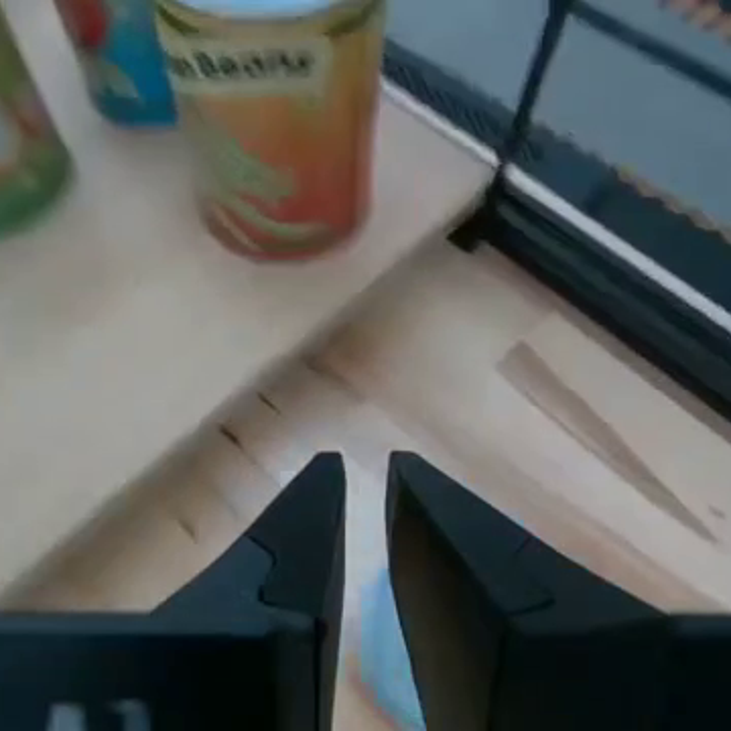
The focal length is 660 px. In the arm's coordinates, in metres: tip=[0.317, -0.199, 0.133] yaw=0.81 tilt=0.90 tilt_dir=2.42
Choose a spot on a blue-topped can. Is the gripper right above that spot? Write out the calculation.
Blue-topped can: at (137, 61)
Going straight down, the gripper lands at: (353, 609)
Gap right in the picture: about -0.077 m
Gap up in the picture: about 0.188 m
Picture right, in the arm's axes = (cos(yaw), sin(yaw)) = (cos(0.81), sin(0.81)) = (0.689, 0.724)
Picture up, in the arm's axes = (-sin(yaw), cos(yaw)) = (-0.724, 0.689)
Move = gap right * picture right + gap up * picture up = -0.077 * (0.689, 0.724) + 0.188 * (-0.724, 0.689) = (-0.189, 0.074) m
Goal = tip + move = (0.317, -0.199) + (-0.189, 0.074) = (0.128, -0.125) m
Distance to move = sqrt((-0.189)^2 + 0.074^2) = 0.203 m
Lined up (within 0.02 m)? 0.203 >= 0.02, so no
